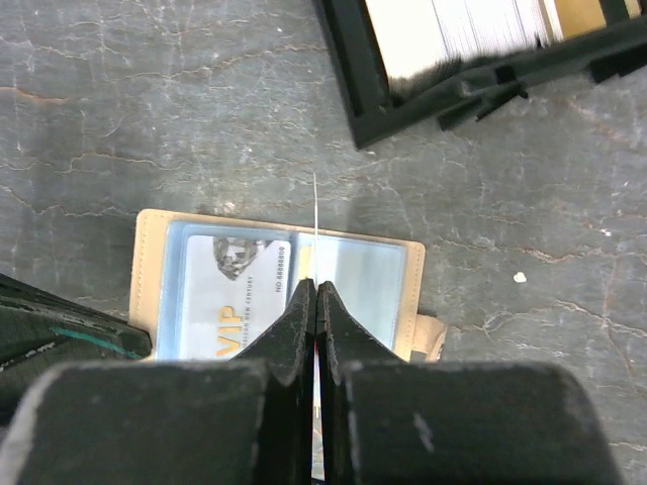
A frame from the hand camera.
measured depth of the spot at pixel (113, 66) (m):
0.230
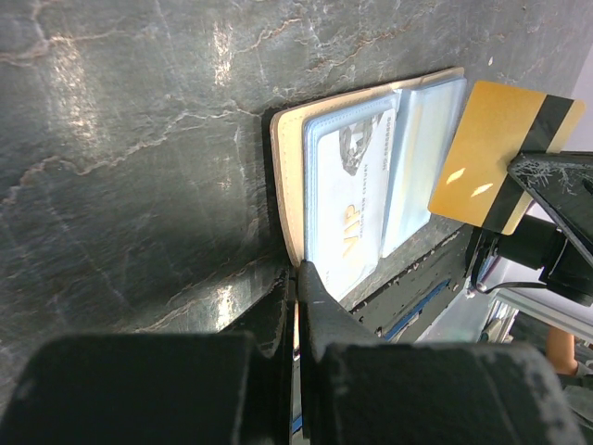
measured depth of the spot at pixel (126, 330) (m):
0.109
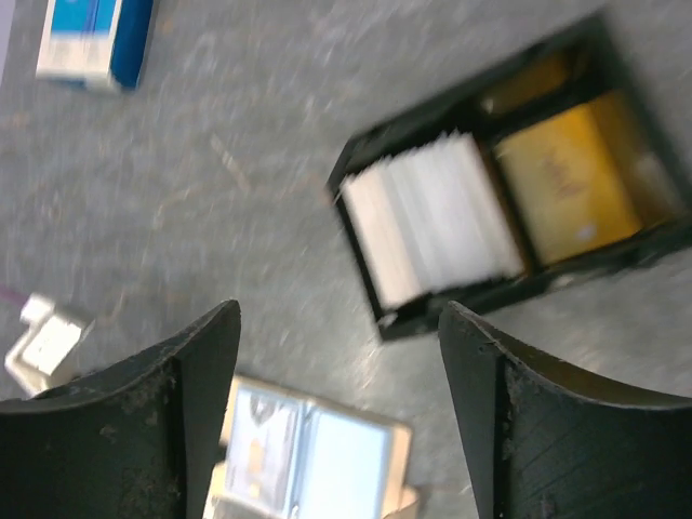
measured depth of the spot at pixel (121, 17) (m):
0.399
